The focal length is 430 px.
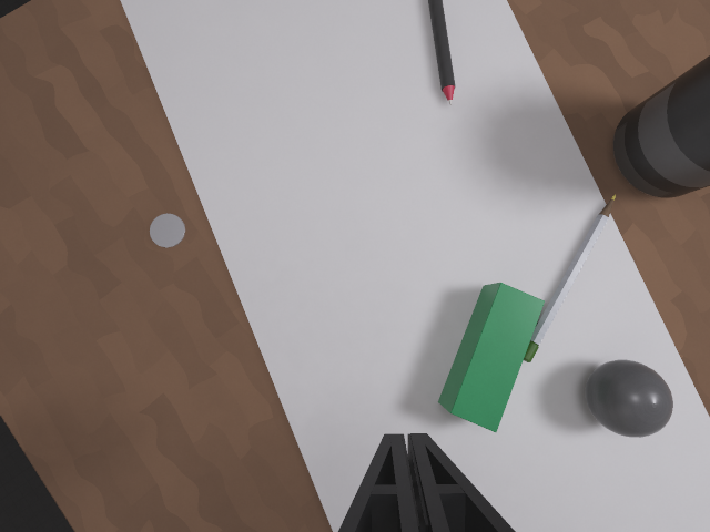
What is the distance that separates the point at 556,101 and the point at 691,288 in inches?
5.96

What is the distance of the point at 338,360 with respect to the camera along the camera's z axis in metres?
0.26

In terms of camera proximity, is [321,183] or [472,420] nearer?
[472,420]

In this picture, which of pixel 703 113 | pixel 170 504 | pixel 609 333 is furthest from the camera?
pixel 609 333

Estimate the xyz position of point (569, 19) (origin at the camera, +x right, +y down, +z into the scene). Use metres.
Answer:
(0.148, -0.170, 0.297)

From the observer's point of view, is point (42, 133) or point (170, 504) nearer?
point (170, 504)

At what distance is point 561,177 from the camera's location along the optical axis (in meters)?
0.28

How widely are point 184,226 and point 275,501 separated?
17.6 centimetres

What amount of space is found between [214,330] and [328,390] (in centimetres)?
7.9

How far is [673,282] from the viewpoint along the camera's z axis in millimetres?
280

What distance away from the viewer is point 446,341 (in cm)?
26.8

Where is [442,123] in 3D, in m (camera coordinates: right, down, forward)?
(0.057, -0.094, 0.283)

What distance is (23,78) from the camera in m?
0.28

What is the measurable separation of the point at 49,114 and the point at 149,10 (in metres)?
0.09

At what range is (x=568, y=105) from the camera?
0.951ft

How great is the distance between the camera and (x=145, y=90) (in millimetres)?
279

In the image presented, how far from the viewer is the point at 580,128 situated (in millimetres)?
288
